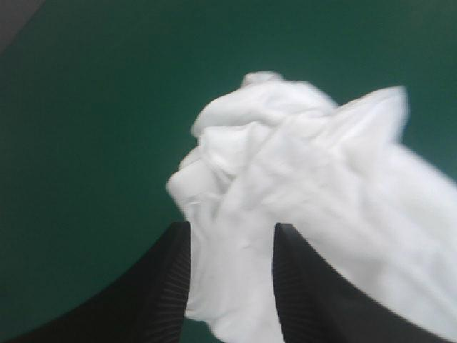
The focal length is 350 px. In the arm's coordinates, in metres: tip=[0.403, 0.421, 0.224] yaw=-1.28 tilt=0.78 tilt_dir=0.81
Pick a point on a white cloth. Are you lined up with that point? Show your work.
White cloth: at (283, 155)
Where the gripper would land, going straight down: (313, 256)
Gap right in the picture ≈ -0.015 m
Gap up in the picture ≈ 0.068 m
Picture right, in the arm's axes = (cos(yaw), sin(yaw)) = (cos(-1.28), sin(-1.28)) = (0.287, -0.958)
Picture up, in the arm's axes = (-sin(yaw), cos(yaw)) = (0.958, 0.287)
Move = gap right * picture right + gap up * picture up = -0.015 * (0.287, -0.958) + 0.068 * (0.958, 0.287) = (0.061, 0.034) m
Target = tip + move = (0.403, 0.421) + (0.061, 0.034) = (0.464, 0.455) m
Distance to move = sqrt(0.061^2 + 0.034^2) = 0.070 m
Lined up (within 0.02 m)? 0.070 >= 0.02, so no
